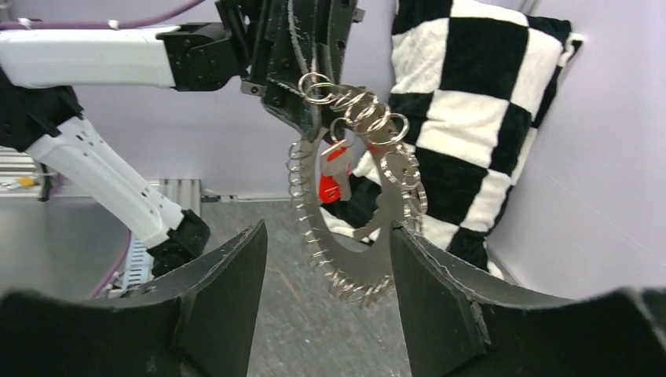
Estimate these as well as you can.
- distant one of the spot at (360,117), the spot at (221,243): the spot at (221,243)
- the spot at (198,249) to the spot at (227,61) depth separation: 0.192 meters
- the spot at (227,61)–the spot at (198,249) distance: 0.309 meters
- the spot at (199,264) camera distance: 0.095 meters
- range to the spot at (271,307): 0.607 meters
- the spot at (223,47) distance to camera: 0.325 meters
